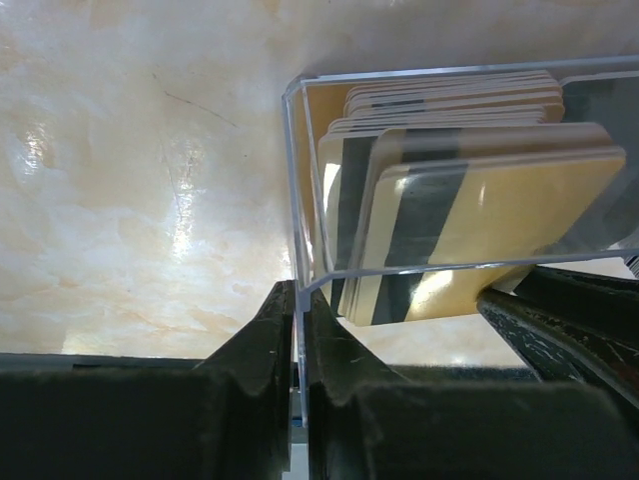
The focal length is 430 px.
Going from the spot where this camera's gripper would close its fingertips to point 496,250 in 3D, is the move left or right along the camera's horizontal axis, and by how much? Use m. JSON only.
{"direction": "right", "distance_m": 0.057}

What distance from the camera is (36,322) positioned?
0.188m

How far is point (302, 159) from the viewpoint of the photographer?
0.407ft

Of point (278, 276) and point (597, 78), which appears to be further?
point (278, 276)

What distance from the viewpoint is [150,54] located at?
101mm

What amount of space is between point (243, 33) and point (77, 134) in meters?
0.055

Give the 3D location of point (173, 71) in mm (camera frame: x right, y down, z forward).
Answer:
(-37, -42, 105)

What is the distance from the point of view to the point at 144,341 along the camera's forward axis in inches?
8.43

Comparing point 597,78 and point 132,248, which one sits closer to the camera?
point 597,78

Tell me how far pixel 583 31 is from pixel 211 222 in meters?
0.122

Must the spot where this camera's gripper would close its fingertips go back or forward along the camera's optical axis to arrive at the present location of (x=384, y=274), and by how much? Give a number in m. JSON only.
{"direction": "back", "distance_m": 0.018}

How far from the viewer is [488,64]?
0.116 m

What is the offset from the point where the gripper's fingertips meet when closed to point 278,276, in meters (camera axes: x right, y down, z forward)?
(-0.010, -0.004, 0.033)

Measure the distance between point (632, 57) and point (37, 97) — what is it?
15.8 centimetres

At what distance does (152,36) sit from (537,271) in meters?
0.133

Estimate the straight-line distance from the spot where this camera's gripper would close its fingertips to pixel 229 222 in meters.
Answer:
0.035

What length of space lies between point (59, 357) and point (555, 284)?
230mm

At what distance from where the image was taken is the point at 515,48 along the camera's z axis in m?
0.113

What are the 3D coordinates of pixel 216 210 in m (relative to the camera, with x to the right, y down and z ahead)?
(-0.036, -0.010, 0.146)

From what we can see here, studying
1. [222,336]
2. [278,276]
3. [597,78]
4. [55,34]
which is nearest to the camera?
[55,34]

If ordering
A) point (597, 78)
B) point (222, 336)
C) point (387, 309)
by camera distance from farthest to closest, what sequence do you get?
point (222, 336) → point (387, 309) → point (597, 78)

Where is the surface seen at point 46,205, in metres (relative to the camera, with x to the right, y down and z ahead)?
(-0.088, -0.011, 0.134)

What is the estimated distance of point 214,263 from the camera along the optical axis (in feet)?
0.558

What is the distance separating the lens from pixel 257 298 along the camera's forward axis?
19.4 cm

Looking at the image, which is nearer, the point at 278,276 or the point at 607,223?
the point at 607,223

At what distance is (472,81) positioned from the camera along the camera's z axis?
11.2 cm
